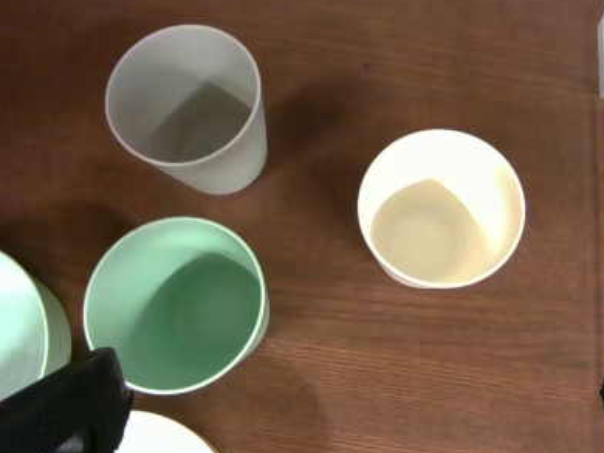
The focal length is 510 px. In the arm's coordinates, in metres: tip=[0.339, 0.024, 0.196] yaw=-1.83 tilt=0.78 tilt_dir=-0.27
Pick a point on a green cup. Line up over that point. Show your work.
Green cup: at (175, 297)
Spot straight below the gripper: (363, 369)
Offset right in the image ≈ -0.108 m
Offset up in the image ≈ 0.038 m
Image right, in the arm's axes = (cos(yaw), sin(yaw)) = (cos(-1.83), sin(-1.83)) = (-0.256, -0.967)
Image up, in the arm's axes = (-sin(yaw), cos(yaw)) = (0.967, -0.256)
Move = offset right * image right + offset up * image up = -0.108 * (-0.256, -0.967) + 0.038 * (0.967, -0.256) = (0.064, 0.095) m
Goal = tip + move = (0.339, 0.024) + (0.064, 0.095) = (0.403, 0.119) m
Distance to move = sqrt(0.064^2 + 0.095^2) = 0.115 m
Lined up already (within 0.02 m)? 0.115 >= 0.02, so no
